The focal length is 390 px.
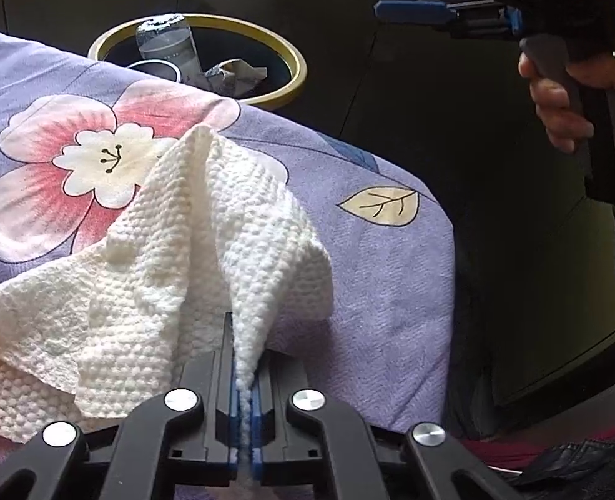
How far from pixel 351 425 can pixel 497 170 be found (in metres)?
1.140

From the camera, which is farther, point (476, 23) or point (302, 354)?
point (476, 23)

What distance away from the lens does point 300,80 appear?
0.358 m

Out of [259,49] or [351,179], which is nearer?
[351,179]

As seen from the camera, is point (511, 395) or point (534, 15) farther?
point (511, 395)

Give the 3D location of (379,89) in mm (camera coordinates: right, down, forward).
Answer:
(176, -361, 816)

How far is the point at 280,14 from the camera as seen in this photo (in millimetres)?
656

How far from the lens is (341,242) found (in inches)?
7.26

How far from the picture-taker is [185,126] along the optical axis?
203 mm

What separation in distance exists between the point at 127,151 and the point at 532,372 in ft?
3.246

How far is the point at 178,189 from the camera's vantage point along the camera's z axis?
139 mm

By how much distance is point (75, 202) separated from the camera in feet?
0.501

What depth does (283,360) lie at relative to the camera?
100mm

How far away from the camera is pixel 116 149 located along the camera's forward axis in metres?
0.180

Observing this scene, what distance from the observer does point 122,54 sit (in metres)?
0.364

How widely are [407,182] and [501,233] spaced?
93.3cm

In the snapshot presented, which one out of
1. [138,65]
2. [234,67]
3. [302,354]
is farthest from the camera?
[234,67]

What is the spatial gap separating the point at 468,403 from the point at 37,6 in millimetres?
1436

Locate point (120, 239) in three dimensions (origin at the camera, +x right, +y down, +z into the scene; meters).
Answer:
(-0.072, -0.004, 0.137)

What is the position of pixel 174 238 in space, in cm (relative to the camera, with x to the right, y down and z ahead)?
(-4.8, -0.4, 13.4)

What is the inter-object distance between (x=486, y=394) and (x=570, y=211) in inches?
21.18

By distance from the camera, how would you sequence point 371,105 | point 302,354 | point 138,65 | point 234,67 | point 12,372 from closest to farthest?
1. point 12,372
2. point 302,354
3. point 138,65
4. point 234,67
5. point 371,105

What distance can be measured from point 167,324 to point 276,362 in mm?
44
